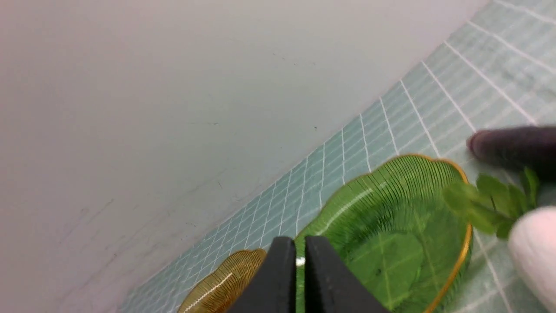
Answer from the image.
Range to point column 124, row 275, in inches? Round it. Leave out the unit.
42
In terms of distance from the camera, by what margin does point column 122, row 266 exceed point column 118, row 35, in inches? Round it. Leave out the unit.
13
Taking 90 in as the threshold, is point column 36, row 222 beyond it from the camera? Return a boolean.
False
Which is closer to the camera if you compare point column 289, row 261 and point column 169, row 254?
point column 289, row 261
